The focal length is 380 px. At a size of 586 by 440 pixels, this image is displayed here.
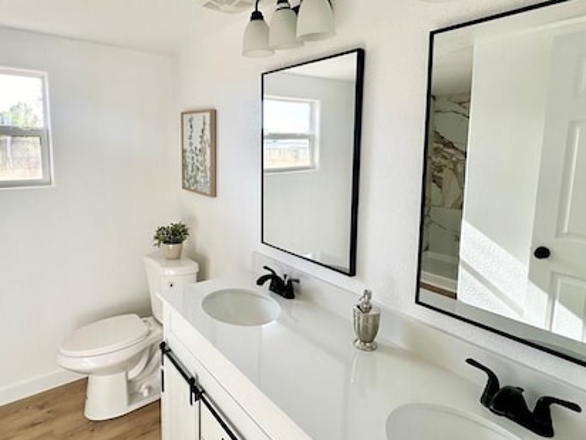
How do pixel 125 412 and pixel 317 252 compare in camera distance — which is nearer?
pixel 317 252

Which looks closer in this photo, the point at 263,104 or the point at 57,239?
the point at 263,104

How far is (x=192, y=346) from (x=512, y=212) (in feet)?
3.68

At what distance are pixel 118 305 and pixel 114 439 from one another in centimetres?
82

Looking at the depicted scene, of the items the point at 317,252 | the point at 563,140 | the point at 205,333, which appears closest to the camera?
the point at 563,140

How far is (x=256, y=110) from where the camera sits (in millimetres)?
1785

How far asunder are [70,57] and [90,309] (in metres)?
1.59

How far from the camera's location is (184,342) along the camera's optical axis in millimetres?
1473

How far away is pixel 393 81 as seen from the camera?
3.94 ft

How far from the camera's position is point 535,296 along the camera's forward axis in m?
0.97

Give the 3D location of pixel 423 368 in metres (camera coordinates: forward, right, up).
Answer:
(1.15, 0.37, -0.42)

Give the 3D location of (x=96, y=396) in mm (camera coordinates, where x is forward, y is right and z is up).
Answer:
(2144, -1119, -987)

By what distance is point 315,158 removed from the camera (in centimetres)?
152

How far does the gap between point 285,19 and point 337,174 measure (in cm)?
61

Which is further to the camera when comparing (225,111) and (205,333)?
(225,111)

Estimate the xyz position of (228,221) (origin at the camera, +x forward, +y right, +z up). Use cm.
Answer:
(211, -37, 0)

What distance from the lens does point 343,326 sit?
4.55 ft

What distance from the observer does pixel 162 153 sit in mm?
2578

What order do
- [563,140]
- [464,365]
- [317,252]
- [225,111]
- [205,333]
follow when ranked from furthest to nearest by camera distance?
[225,111]
[317,252]
[205,333]
[464,365]
[563,140]

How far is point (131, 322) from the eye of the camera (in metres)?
2.31

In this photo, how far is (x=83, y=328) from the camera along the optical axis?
2233 mm

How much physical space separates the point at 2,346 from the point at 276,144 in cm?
202

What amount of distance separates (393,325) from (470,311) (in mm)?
264
